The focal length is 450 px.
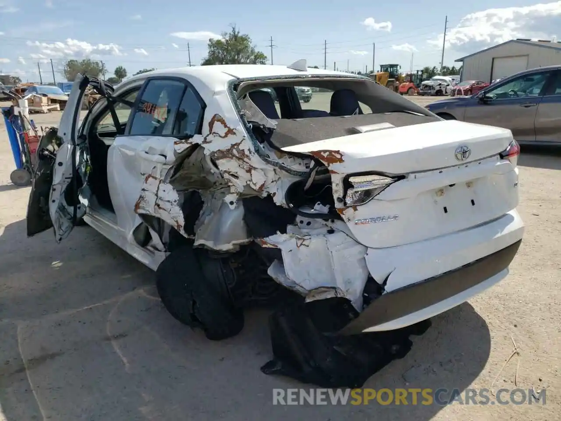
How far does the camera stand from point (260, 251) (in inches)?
105

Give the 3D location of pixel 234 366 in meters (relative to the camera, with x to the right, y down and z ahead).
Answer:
(-0.28, 0.96, 2.77)

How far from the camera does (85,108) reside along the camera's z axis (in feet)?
28.2

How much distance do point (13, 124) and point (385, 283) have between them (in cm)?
732

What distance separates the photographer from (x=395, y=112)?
3604 millimetres

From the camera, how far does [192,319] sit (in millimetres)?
2928

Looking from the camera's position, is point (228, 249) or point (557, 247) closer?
point (228, 249)

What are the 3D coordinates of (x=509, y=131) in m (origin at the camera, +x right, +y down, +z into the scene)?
(1.46, -0.50, 2.88)

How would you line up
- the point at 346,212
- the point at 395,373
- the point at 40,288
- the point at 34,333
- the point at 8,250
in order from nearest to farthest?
the point at 346,212 → the point at 395,373 → the point at 34,333 → the point at 40,288 → the point at 8,250

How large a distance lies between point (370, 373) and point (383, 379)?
0.51ft

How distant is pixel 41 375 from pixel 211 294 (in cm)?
111

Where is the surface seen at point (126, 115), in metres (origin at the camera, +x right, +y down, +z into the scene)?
(-1.39, -0.85, 4.09)

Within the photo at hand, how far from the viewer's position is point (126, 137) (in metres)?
3.75

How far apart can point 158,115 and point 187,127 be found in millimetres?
514

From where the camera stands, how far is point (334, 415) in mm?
2361

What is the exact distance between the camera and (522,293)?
3.48m

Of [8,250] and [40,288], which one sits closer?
[40,288]

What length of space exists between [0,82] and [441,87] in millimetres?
43068

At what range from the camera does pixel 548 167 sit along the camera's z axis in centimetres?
756

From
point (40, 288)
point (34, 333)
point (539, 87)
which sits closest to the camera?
point (34, 333)

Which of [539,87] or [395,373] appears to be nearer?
[395,373]

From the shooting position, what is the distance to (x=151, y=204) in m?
3.15

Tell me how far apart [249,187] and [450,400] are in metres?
1.60
